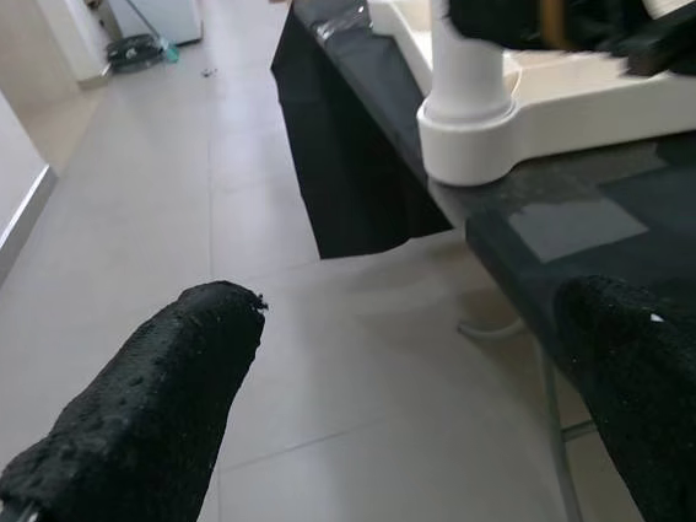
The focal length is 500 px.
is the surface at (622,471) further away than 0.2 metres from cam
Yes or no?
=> No.
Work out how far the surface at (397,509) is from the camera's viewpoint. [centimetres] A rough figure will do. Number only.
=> 81
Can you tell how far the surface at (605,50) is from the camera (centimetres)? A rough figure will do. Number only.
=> 15
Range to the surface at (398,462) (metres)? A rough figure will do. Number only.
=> 0.87
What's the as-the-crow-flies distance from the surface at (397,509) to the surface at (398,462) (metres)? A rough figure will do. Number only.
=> 0.08
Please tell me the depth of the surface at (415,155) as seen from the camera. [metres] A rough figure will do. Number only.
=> 0.32
